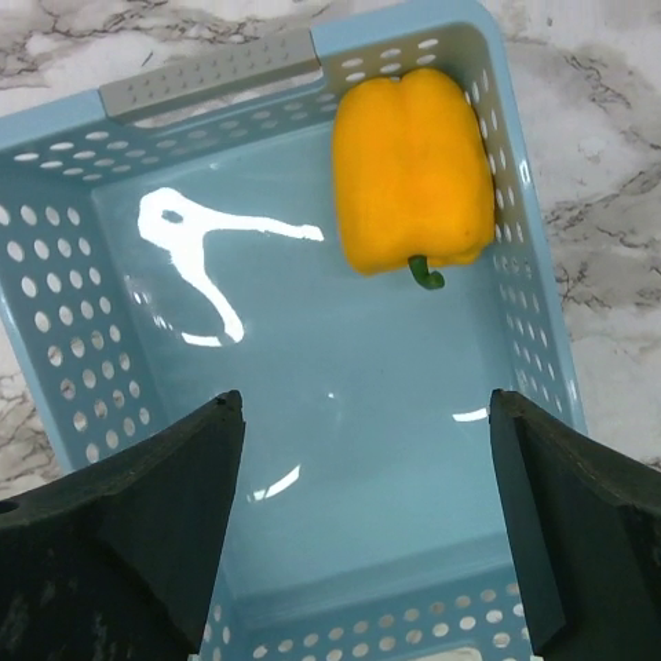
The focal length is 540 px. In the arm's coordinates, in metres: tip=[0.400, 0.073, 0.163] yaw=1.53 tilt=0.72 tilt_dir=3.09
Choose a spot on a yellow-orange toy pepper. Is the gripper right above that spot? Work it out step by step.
Yellow-orange toy pepper: pixel (411, 171)
Going straight down, the gripper lands at: (378, 332)
Error right in the picture ≈ 0.016 m
Error up in the picture ≈ 0.073 m
Picture right, in the arm's axes = (cos(yaw), sin(yaw)) = (cos(1.53), sin(1.53)) = (0.041, 0.999)
Picture up, in the arm's axes = (-sin(yaw), cos(yaw)) = (-0.999, 0.041)
Move = error right × picture right + error up × picture up = 0.016 × (0.041, 0.999) + 0.073 × (-0.999, 0.041) = (-0.072, 0.019) m
Goal = tip + move = (0.400, 0.073) + (-0.072, 0.019) = (0.328, 0.092) m
Length of the move = √((-0.072)² + 0.019²) = 0.074 m
Lined up (within 0.02 m)? 0.074 ≥ 0.02, so no
